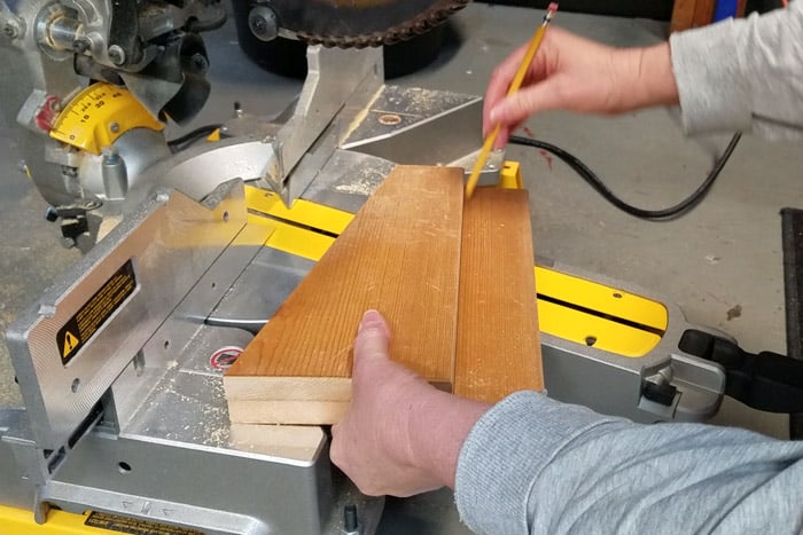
Which one is deeper in the image, the warning label sticker at (95, 312) or pixel (421, 203)?
Pixel (421, 203)
What's the depth to the gray sleeve cuff at (710, 80)?
Roughly 96.2 centimetres
How far does the warning label sticker at (95, 312) sit from the gray sleeve cuff at (710, 80)?
Roughly 50.2 centimetres
Is it pixel (293, 408) or pixel (475, 458) that's closer to the camera?
Pixel (475, 458)
Guess how far pixel (377, 377) is from the lens.
Roughly 89.2 centimetres
Length of the straight line joining pixel (293, 408) and pixel (377, 377)?
Roughly 8.9 centimetres
Tell me how far it is between pixel (421, 203) and pixel (475, 458).
Roughly 40.7 centimetres
